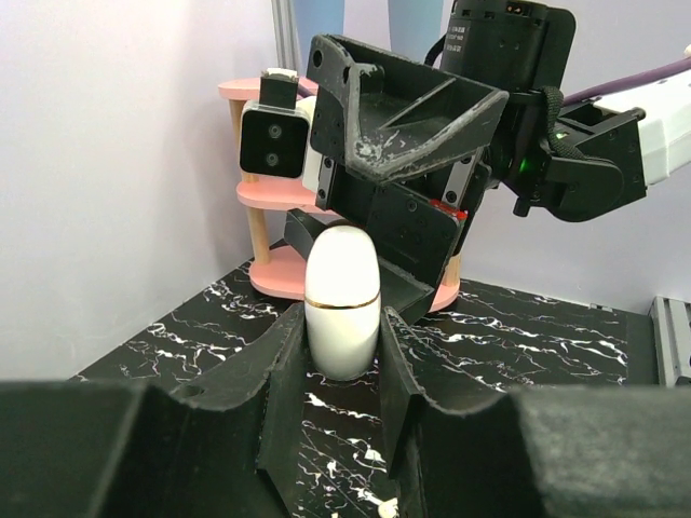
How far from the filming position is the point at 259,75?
2.675ft

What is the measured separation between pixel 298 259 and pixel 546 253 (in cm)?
47.2

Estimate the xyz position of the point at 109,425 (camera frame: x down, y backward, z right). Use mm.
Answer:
(13, -32, -18)

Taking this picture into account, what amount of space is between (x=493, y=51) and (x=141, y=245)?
0.609 meters

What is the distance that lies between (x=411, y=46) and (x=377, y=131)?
0.538m

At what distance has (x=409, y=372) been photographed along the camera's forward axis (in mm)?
88

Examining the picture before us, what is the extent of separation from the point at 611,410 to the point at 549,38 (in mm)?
259

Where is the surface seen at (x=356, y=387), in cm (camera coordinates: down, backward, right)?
(17.1, -57.5, 1.3)

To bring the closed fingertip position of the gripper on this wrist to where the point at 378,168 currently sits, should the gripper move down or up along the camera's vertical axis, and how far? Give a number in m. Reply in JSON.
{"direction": "up", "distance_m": 0.047}

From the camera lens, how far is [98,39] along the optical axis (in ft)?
1.785

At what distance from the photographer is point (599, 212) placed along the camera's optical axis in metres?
0.263

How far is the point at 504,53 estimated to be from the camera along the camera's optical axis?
0.230m

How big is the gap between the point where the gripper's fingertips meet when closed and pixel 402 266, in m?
0.077

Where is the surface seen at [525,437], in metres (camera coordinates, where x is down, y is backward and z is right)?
(0.014, -0.033, 0.014)

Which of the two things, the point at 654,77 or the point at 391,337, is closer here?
the point at 391,337

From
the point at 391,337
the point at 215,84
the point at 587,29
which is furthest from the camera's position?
the point at 215,84

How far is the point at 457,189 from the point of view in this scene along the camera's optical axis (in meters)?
0.195

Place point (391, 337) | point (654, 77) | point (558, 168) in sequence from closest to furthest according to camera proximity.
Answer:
1. point (391, 337)
2. point (558, 168)
3. point (654, 77)

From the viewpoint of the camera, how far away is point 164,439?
3.8 centimetres

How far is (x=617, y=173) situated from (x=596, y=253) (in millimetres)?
570

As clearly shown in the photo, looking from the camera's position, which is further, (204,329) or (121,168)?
(204,329)

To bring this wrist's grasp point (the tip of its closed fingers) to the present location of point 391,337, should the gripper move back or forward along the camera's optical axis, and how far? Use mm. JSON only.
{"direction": "back", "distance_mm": 37}

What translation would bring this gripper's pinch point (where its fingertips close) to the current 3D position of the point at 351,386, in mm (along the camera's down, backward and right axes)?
(150, -426, 8)

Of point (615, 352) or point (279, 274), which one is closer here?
point (615, 352)

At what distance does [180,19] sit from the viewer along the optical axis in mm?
639

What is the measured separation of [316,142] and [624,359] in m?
0.588

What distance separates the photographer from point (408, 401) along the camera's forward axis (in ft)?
0.235
